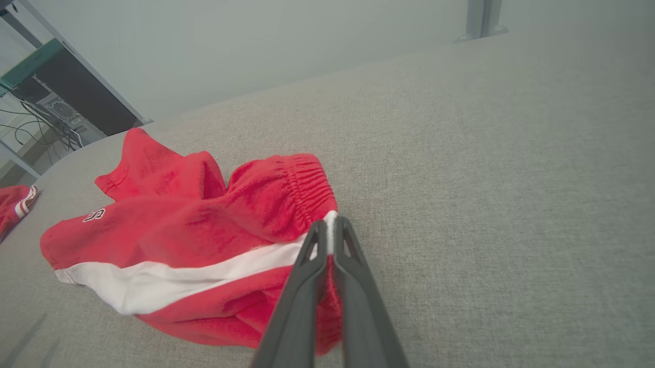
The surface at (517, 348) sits 11.9 centimeters from the camera.
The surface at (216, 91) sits 69.9 centimeters from the camera.
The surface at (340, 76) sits 33.9 centimeters from the camera.
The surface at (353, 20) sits 52.3 centimeters from the camera.
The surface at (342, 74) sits 34.3 centimeters from the camera.
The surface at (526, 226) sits 15.2 centimeters from the camera.
